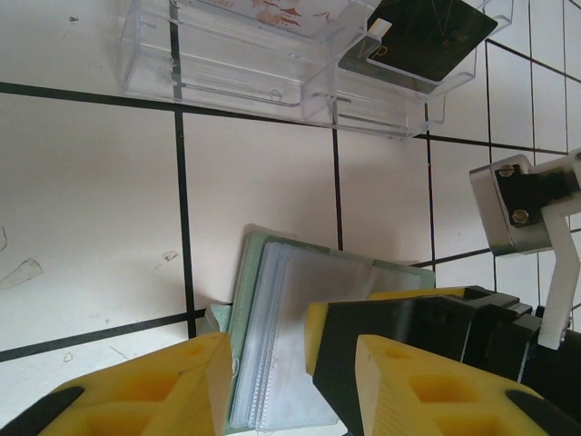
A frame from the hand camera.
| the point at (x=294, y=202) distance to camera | 20.9 cm |
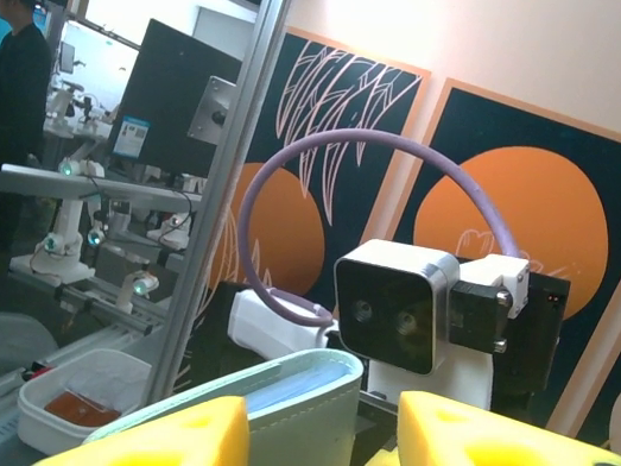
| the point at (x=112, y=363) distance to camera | 87.8 cm |
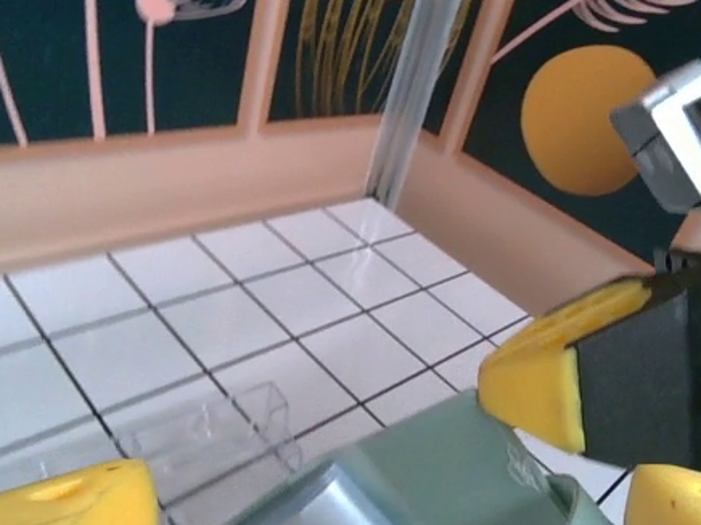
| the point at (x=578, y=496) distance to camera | 20.2 cm |
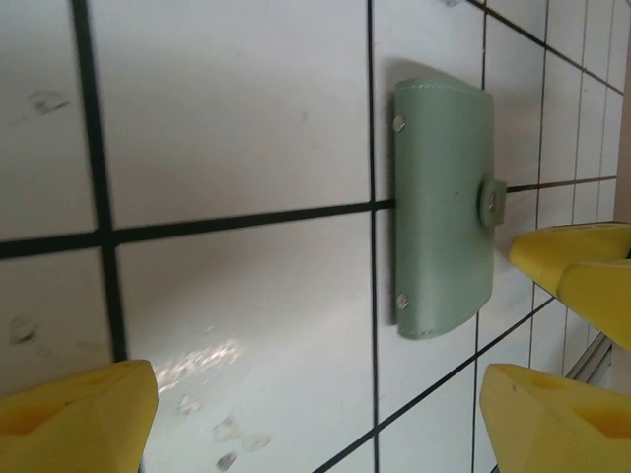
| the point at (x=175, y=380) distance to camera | 10.6 cm |
